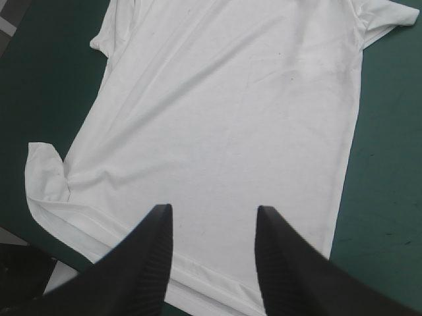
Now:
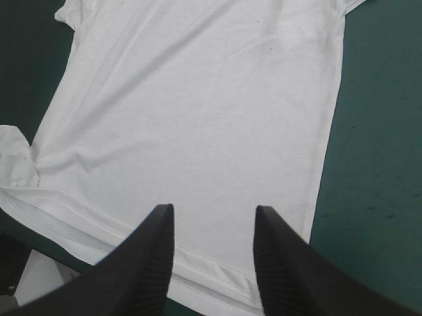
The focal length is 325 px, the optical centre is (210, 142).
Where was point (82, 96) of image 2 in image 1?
[112, 118]
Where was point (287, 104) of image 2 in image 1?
[307, 131]
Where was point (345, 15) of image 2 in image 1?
[363, 50]
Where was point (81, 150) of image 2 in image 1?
[110, 168]
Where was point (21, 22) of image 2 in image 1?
[58, 47]
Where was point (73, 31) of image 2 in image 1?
[106, 58]
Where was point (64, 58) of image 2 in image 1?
[97, 83]
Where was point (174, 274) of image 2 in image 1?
[195, 291]
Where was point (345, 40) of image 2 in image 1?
[363, 73]
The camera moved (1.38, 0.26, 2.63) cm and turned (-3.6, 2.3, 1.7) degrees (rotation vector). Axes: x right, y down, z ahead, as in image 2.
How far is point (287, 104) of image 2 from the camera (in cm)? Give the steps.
Match in image 1: (307, 131)
Lens distortion: small
Without the rotation = (307, 131) rotated by (3.6, -2.3, -1.7) degrees = (293, 108)
Shift in x = 293 - 287 = 6 px, too small to triangulate
Depth by eye ~ 39.0 cm
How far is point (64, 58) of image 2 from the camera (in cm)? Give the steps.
Match in image 1: (97, 83)
Lens distortion: small
Without the rotation = (97, 83) rotated by (3.6, -2.3, -1.7) degrees = (78, 64)
Shift in x = 78 - 64 = 14 px
Pixels from centre = 78 - 210 = -132 px
Depth = (focal length * move right - pixels from centre * move ahead) / shift = (325 * 1.38 - (-132) * 2.63) / 14 = (448.5 - (-347.16)) / 14 = 795.66 / 14 = 56.8 cm
